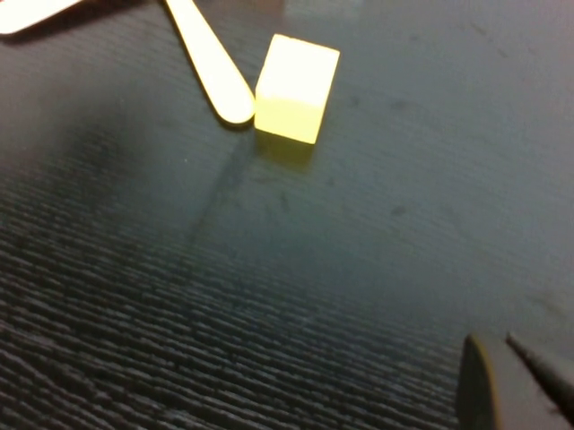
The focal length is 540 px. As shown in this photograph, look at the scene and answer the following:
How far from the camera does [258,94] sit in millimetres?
274

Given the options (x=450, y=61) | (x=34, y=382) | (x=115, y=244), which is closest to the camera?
(x=34, y=382)

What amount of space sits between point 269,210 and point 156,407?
11.0 cm

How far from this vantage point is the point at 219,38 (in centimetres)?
32.5

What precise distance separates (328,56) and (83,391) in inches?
7.85

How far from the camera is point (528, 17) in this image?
0.350 meters

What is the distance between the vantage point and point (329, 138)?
12.03 inches

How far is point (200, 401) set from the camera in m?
0.248

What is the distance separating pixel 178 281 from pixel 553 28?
0.928 ft

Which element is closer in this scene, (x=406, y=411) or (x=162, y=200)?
(x=406, y=411)

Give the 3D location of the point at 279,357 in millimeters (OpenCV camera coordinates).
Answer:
(-3, 62, 258)

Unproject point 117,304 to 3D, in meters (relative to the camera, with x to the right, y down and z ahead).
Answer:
(-0.080, 0.037, 0.261)

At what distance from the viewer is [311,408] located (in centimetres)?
25.1

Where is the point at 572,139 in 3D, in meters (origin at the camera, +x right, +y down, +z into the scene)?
(0.166, -0.051, 0.318)

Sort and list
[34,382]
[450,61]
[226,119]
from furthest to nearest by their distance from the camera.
[450,61], [226,119], [34,382]

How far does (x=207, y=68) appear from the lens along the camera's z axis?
0.311 m

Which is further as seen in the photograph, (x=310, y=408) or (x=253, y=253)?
(x=253, y=253)

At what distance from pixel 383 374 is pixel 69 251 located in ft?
0.537

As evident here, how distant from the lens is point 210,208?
0.930ft

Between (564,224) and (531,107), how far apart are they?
2.93 inches

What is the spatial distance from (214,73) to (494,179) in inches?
6.61

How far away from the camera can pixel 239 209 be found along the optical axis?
28.5 centimetres

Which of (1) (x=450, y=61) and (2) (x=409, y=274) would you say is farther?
(1) (x=450, y=61)
